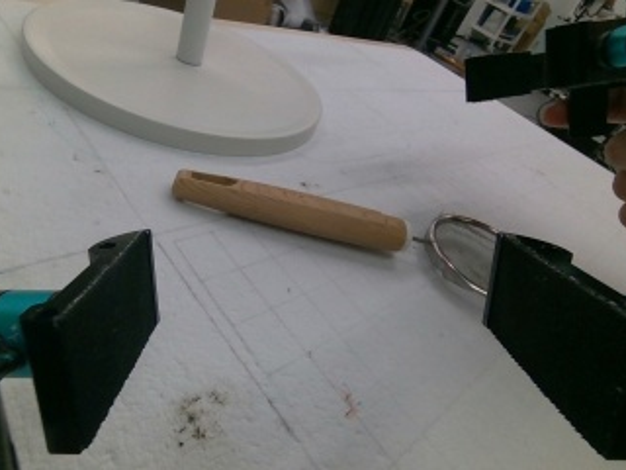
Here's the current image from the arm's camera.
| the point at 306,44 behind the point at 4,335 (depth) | 42.4 cm. |
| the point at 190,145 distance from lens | 23.8 cm. |
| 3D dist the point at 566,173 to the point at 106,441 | 51.6 cm. |
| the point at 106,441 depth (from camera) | 11.6 cm. |
